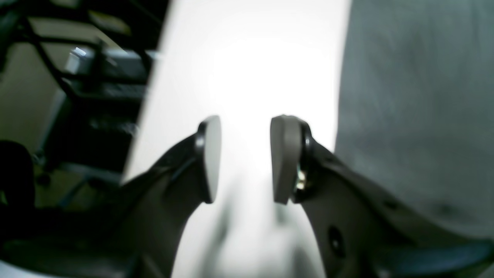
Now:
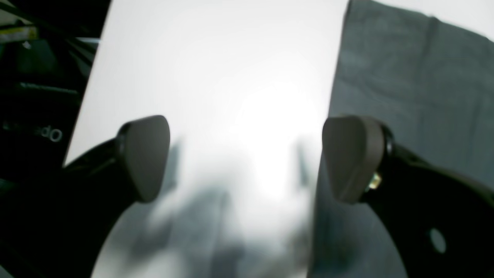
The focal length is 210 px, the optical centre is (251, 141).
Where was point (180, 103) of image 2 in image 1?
[231, 42]
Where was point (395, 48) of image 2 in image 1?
out of view
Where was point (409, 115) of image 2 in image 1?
[420, 24]
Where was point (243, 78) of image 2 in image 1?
[277, 20]
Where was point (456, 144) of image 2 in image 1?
[469, 40]
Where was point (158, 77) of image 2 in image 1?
[216, 28]
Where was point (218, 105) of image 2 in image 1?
[258, 39]
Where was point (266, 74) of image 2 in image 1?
[294, 14]
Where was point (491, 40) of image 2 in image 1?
out of view
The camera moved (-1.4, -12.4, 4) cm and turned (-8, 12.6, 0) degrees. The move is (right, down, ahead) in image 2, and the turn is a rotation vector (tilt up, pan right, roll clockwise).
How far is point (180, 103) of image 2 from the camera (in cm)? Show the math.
Same point in image 1: (231, 42)
Lens distortion: small
Without the rotation = (231, 42) rotated by (8, -12.6, 0) degrees = (179, -3)
Parallax in y = -3 - 103 = -106 px
Pixels from centre = -3 - 141 = -144 px
Depth = (focal length * move down - pixels from centre * move ahead) / parallax = (210 * (-12.4) - (-144) * 4) / (-106) = (-2604 - (-576)) / (-106) = -2028 / (-106) = 19.1 cm
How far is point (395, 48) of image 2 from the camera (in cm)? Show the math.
Same point in image 1: out of view, so can't triangulate
Estimated depth: about 18.8 cm
